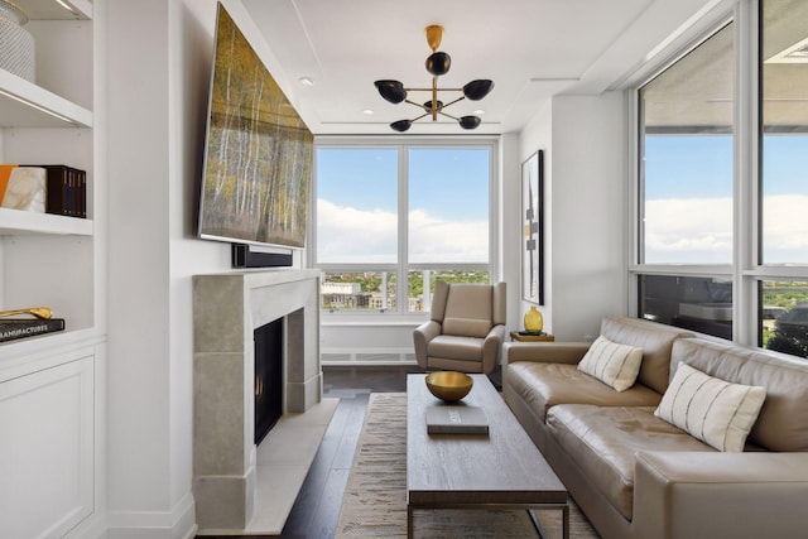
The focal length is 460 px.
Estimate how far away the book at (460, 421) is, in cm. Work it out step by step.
Edges: (425, 419), (487, 419)
True span ≈ 30.4 cm
Span in pixels = 487 - 425 = 62 px
Distance from the camera = focal length × true span / span in pixels = 460 × 30.4 / 62 = 225.5 cm
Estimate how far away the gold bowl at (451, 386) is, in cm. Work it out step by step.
Edges: (425, 384), (473, 384)
True span ≈ 26.7 cm
Span in pixels = 473 - 425 = 48 px
Distance from the camera = focal length × true span / span in pixels = 460 × 26.7 / 48 = 255.9 cm
